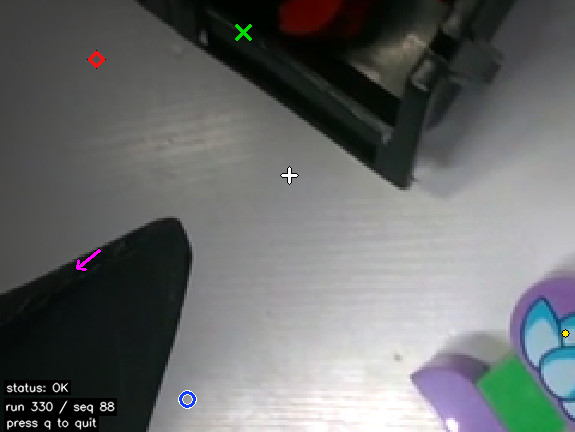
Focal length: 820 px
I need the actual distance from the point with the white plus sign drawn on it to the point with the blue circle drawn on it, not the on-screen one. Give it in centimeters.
10.9 cm
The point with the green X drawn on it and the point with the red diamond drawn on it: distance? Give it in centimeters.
10.4 cm
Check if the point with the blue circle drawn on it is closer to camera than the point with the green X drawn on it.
nope
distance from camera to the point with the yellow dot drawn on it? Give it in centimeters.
28.6 cm
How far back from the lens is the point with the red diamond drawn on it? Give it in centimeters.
39.7 cm
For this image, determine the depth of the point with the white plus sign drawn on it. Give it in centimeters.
36.0 cm
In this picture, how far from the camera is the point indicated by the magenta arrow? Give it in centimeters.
12.4 cm
